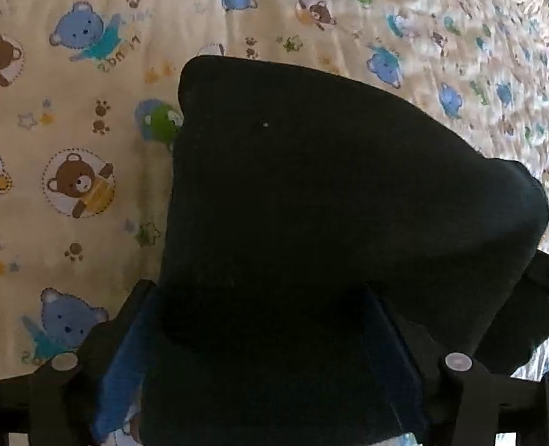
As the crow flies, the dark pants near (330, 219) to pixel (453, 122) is 207 mm.
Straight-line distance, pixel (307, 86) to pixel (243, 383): 104 mm.
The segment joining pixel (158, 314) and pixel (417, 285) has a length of 88 mm.
